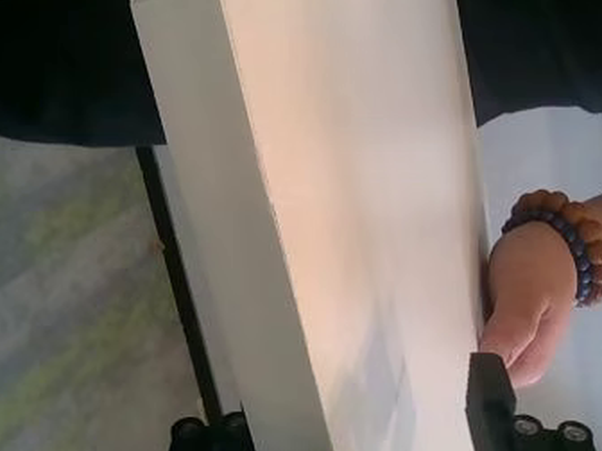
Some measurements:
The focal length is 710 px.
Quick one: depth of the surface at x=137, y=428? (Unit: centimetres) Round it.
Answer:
The range from the camera to the surface at x=137, y=428 is 148 cm.
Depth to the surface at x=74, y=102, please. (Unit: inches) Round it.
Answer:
The z-distance from the camera to the surface at x=74, y=102 is 29 in.
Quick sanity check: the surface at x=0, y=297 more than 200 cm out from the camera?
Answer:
Nope.
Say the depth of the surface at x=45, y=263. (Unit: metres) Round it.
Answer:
The surface at x=45, y=263 sits 1.25 m from the camera.
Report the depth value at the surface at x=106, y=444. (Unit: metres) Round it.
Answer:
Along the camera's viewing axis, the surface at x=106, y=444 is 1.38 m out.
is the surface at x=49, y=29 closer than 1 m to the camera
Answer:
Yep.
